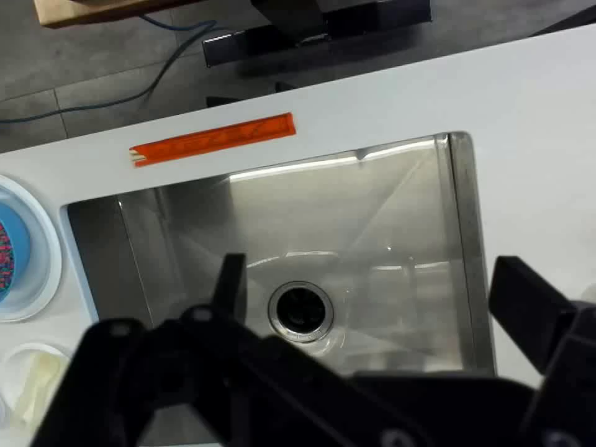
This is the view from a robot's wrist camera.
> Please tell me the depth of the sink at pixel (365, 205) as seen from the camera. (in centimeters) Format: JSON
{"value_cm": 74.8}
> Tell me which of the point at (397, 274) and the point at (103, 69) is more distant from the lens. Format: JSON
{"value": "point at (103, 69)"}
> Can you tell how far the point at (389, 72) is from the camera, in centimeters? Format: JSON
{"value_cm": 54.2}
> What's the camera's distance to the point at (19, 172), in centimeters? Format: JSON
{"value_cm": 64.0}
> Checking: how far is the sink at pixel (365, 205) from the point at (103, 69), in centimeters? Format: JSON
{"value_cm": 117.5}
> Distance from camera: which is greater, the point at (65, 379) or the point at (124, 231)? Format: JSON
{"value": "point at (124, 231)"}
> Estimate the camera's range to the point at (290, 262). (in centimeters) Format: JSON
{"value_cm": 79.1}
